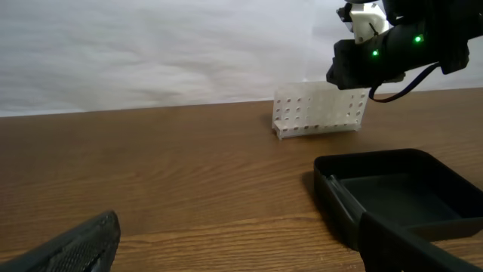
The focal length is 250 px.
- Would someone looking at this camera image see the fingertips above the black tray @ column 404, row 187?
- No.
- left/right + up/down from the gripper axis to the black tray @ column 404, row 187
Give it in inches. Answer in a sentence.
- It's 9.3 in right and 6.1 in down in the gripper's frame.
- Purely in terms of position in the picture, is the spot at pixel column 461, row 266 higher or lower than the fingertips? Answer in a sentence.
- In the picture, the spot at pixel column 461, row 266 appears lower than the fingertips.
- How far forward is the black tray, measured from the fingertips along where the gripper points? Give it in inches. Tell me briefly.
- Around 9.2 in to go.
